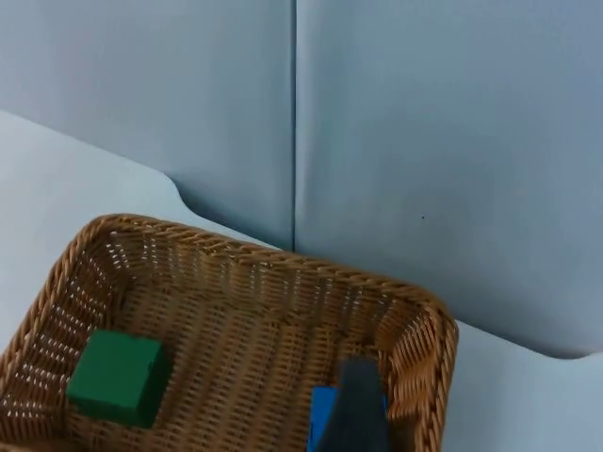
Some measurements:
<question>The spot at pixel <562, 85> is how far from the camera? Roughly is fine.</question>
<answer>12 in</answer>
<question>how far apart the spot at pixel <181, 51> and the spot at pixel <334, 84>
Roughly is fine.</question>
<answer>5 in</answer>
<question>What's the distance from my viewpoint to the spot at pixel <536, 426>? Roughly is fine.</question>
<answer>17 in</answer>
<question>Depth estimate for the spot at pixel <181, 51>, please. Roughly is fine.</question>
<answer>16 in</answer>
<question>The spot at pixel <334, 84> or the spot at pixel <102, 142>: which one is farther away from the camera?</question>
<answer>The spot at pixel <102, 142></answer>
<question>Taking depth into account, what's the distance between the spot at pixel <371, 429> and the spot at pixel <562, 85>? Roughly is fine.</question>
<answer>11 in</answer>
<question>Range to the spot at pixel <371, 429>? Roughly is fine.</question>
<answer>3 in</answer>
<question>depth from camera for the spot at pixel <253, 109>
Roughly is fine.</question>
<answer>17 in</answer>
